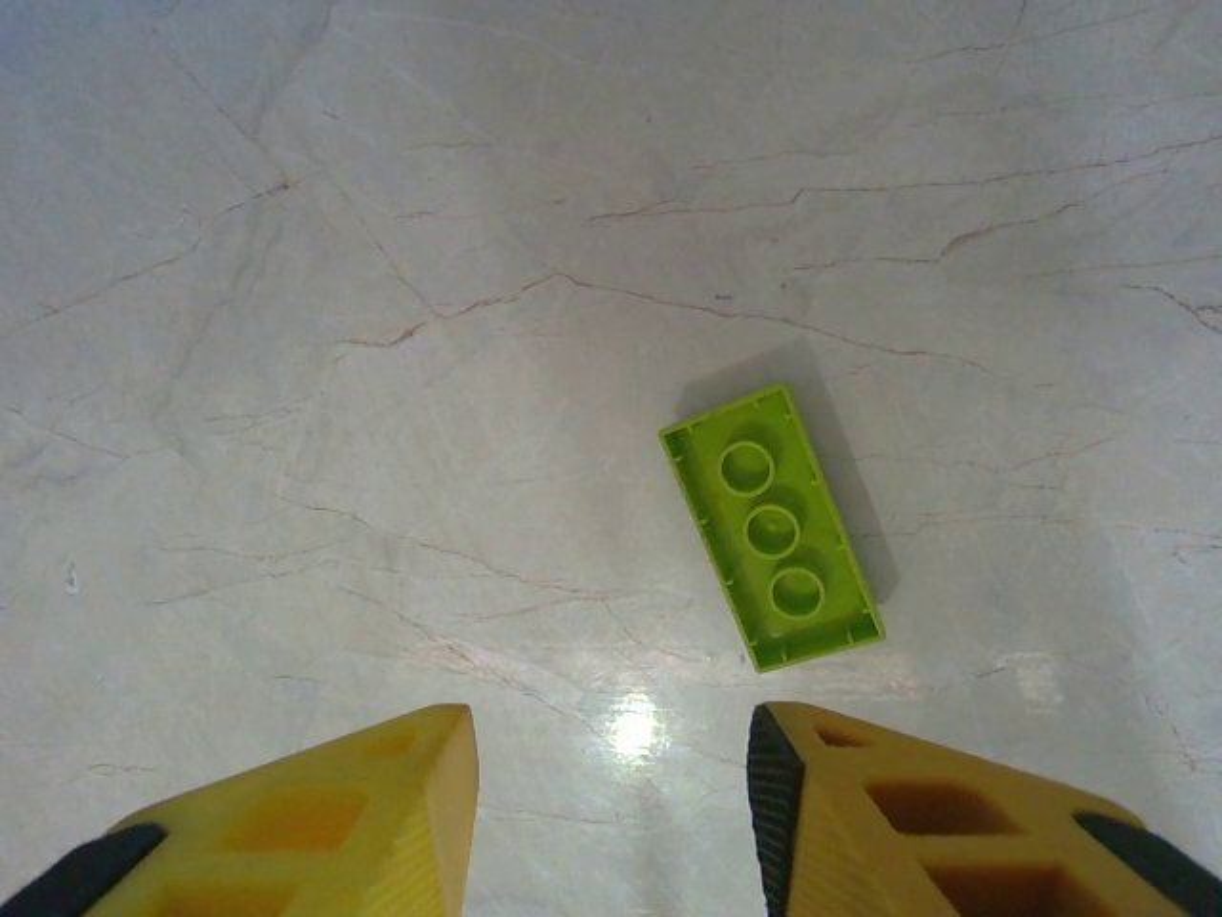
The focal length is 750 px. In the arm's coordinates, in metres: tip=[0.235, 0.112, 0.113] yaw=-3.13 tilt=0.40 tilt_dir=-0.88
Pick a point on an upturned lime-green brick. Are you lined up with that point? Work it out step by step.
Upturned lime-green brick: pixel (774, 526)
Where the gripper would land: (708, 550)
Offset right in the image ≈ 0.015 m
Offset up in the image ≈ 0.006 m
Image right, in the arm's axes = (cos(yaw), sin(yaw)) = (cos(-3.13), sin(-3.13)) = (-1.000, -0.012)
Image up, in the arm's axes = (-sin(yaw), cos(yaw)) = (0.012, -1.000)
Move = offset right × image right + offset up × image up = 0.015 × (-1.000, -0.012) + 0.006 × (0.012, -1.000) = (-0.015, -0.006) m
Goal = tip + move = (0.235, 0.112) + (-0.015, -0.006) = (0.220, 0.106) m
Length of the move = √((-0.015)² + (-0.006)²) = 0.016 m
Lined up (within 0.02 m)? 0.016 < 0.02, so yes
